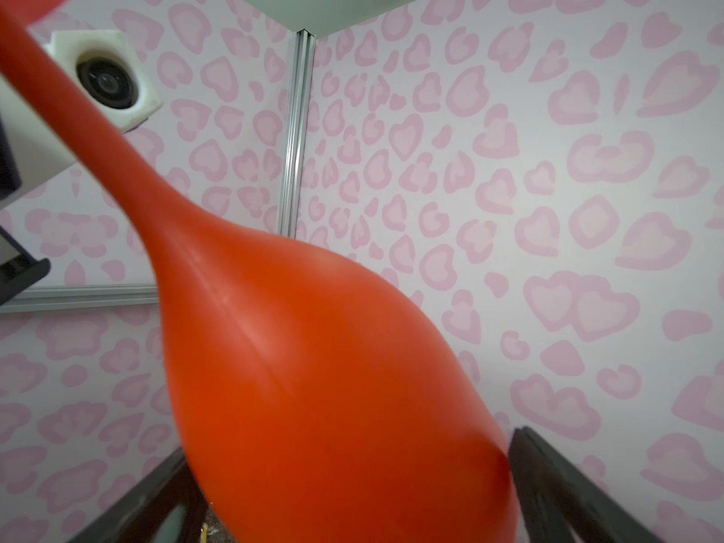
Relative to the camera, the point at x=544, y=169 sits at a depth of forty-one centimetres.
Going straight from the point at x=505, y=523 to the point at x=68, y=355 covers sixty-nine centimetres.
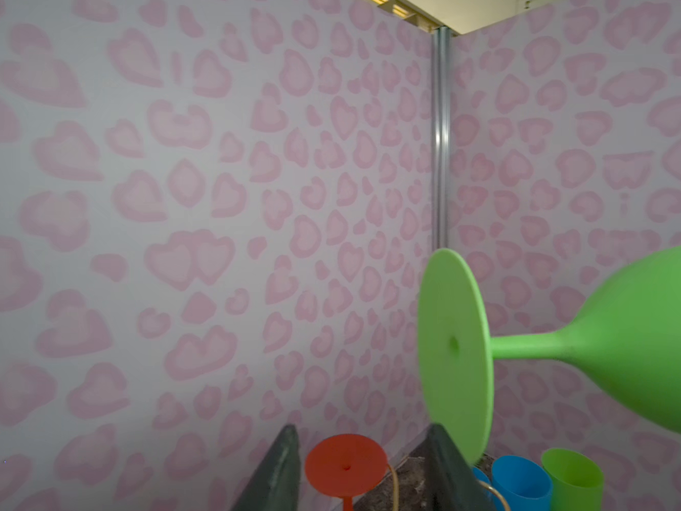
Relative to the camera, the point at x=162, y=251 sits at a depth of forty-seven centimetres.
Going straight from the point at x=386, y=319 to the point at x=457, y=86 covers fifty-five centimetres.
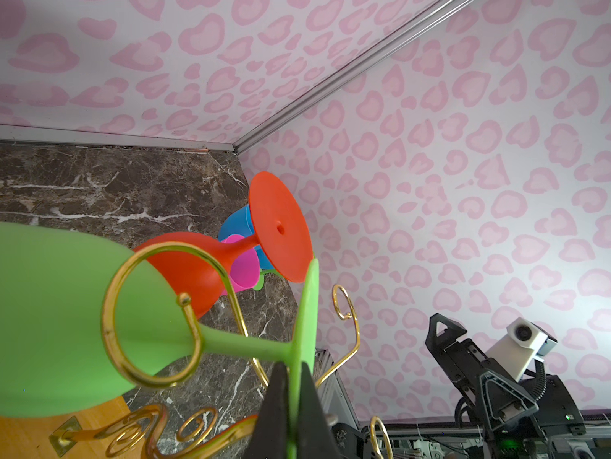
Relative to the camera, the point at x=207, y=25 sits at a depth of thirty-five centimetres.
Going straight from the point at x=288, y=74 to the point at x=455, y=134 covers forty-four centimetres.
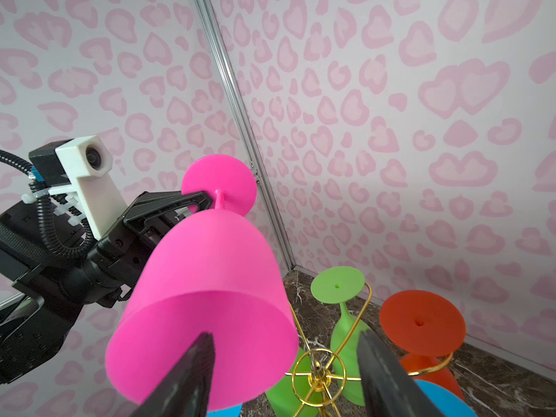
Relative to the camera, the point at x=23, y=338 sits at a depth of twenty-four centimetres.
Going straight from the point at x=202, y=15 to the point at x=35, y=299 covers seventy-seven centimetres.
